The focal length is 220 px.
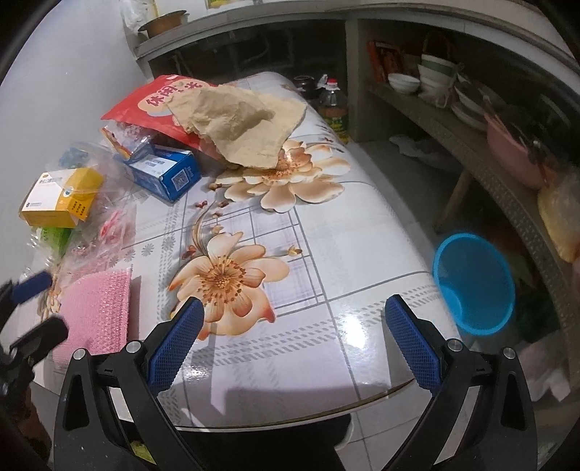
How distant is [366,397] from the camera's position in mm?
91

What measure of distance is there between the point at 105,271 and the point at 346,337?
21.8 centimetres

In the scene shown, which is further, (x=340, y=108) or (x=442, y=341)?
(x=340, y=108)

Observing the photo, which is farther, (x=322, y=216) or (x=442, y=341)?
(x=322, y=216)

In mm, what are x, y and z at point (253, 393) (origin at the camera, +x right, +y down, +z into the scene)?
(-23, 83, 99)

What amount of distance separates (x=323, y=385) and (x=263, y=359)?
36 millimetres

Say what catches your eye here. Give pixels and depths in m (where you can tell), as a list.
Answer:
- yellow box (61, 197)
- red bag (156, 104): 0.186 m
- table (345, 247): 0.146 m
- blue box (165, 174): 0.178 m

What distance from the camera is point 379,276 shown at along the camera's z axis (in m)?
0.13

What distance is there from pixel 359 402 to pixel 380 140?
118.4cm

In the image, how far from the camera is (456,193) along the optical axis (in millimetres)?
520

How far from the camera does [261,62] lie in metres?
1.00

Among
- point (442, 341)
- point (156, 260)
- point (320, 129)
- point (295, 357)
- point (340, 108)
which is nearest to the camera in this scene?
point (442, 341)

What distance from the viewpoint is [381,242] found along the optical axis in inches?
5.76

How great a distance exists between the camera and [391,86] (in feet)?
2.09

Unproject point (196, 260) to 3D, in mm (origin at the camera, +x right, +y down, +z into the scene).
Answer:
(-75, 16, 155)

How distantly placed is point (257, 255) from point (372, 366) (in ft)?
0.33

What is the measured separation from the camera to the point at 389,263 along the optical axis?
0.14m

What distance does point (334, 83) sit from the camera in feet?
2.62
